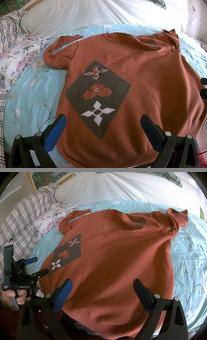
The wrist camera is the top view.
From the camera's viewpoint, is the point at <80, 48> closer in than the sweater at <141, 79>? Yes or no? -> No
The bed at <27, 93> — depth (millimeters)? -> 248mm
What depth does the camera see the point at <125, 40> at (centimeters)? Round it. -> 38cm
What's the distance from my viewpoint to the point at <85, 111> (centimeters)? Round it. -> 18cm
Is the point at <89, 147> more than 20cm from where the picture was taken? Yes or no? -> No
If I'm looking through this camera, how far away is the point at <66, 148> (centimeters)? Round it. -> 13cm
